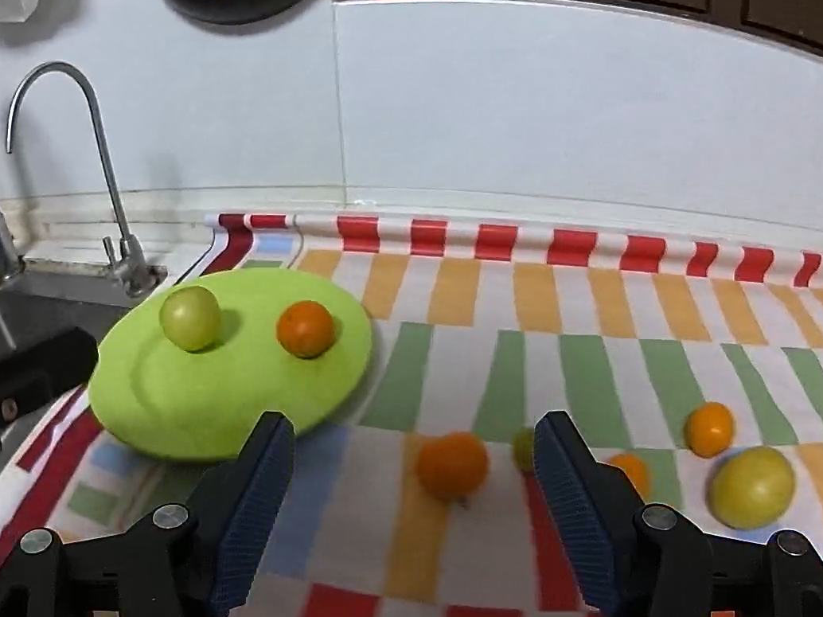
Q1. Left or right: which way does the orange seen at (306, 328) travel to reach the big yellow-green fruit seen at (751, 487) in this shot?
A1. right

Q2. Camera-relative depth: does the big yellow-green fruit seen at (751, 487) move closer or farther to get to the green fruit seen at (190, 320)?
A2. farther

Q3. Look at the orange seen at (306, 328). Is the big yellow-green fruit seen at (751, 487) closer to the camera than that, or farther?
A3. closer

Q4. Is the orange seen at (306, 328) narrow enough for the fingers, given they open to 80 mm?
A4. yes

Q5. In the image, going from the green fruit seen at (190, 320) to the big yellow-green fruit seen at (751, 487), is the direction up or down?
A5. down

